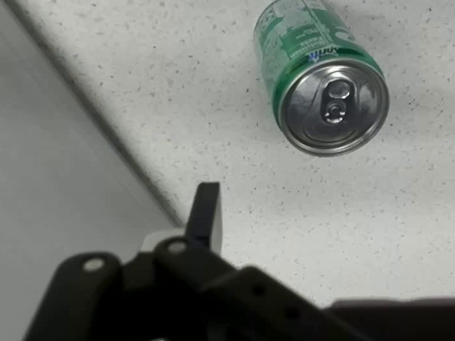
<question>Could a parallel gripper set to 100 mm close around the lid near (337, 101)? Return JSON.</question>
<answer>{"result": true}</answer>
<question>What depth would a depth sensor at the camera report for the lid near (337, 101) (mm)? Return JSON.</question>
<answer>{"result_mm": 223}</answer>
